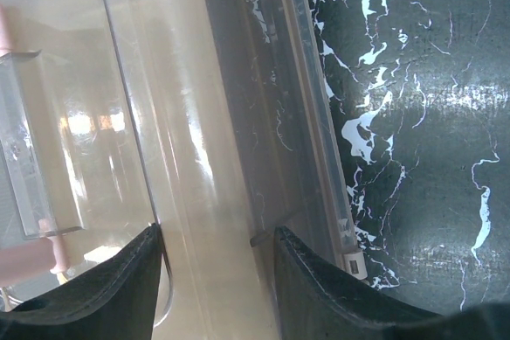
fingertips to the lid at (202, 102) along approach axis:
1.1 in
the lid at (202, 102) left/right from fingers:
0.2 in to the left
